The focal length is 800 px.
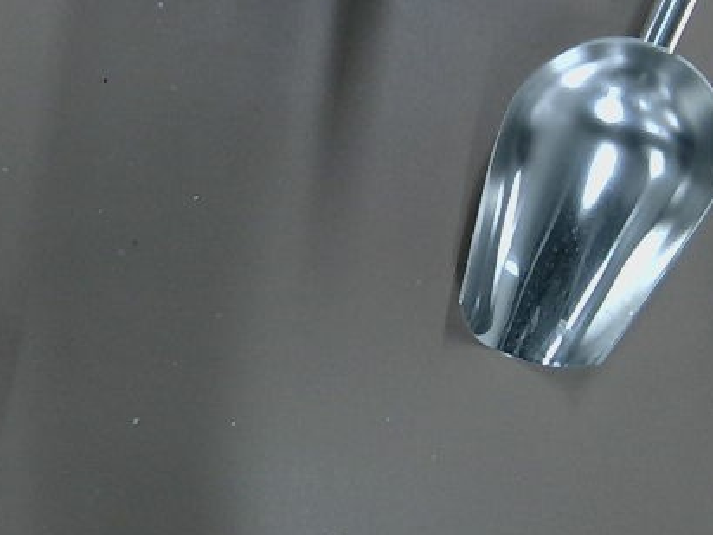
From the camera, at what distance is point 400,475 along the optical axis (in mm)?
362

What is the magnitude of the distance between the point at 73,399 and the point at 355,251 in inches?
5.47

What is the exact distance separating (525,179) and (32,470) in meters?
0.245

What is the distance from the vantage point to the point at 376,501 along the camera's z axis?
14.20 inches

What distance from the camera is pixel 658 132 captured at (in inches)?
12.96

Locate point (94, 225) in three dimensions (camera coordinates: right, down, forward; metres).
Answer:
(-0.116, -0.018, 0.353)

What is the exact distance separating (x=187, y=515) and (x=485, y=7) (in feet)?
0.869

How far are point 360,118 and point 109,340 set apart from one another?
14.9cm

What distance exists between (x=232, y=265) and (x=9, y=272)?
3.82 inches

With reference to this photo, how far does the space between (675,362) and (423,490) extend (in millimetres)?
130

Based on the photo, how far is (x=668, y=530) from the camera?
1.214 feet

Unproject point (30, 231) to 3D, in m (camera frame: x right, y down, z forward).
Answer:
(-0.144, -0.016, 0.351)

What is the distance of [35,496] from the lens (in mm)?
350

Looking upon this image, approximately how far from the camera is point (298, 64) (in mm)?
361

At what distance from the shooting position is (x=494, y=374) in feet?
1.198

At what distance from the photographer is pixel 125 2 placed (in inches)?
13.97

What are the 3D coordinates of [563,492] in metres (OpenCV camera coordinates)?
(0.093, 0.101, 0.367)

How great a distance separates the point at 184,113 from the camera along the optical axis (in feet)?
1.169
